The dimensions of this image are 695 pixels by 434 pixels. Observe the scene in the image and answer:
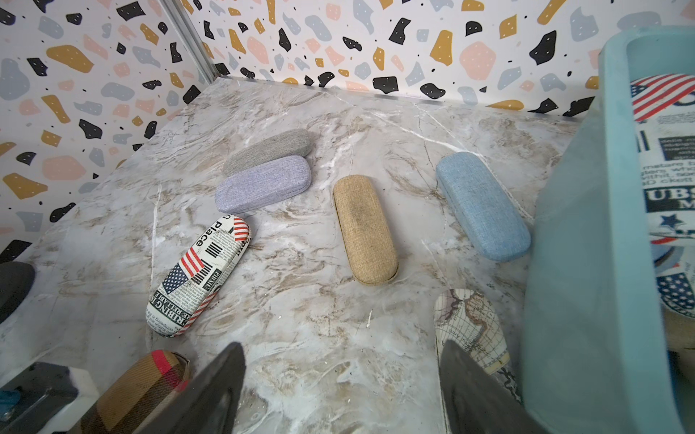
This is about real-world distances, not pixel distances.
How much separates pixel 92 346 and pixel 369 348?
36.5 centimetres

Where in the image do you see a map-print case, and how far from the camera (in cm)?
(470,326), 22.8 cm

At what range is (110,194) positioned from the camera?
48.5 cm

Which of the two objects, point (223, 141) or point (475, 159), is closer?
point (475, 159)

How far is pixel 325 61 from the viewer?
21.74 inches

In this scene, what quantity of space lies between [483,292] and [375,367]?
0.144m

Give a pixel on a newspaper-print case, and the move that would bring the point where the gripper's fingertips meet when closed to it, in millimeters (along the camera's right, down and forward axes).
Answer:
(199, 274), offset (-187, 21, 223)

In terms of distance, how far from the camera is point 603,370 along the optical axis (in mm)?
118

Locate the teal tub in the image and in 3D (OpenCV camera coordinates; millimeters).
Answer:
(572, 282), at (159, 43, 168)

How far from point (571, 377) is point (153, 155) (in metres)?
0.705

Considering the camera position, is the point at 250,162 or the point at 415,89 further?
the point at 415,89

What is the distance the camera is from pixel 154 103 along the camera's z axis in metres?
0.624

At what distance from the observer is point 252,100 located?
58.7 centimetres

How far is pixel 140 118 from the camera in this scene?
60.5 centimetres

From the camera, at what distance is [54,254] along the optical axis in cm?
42.2

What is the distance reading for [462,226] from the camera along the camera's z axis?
31.5 cm

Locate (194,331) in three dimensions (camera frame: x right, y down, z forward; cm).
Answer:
(-18.7, 13.6, 30.8)

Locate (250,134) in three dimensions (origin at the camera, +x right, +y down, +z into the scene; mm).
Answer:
(-194, -161, 515)

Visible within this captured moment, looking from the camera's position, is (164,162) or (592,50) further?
(164,162)

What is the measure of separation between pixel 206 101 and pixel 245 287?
51.8cm
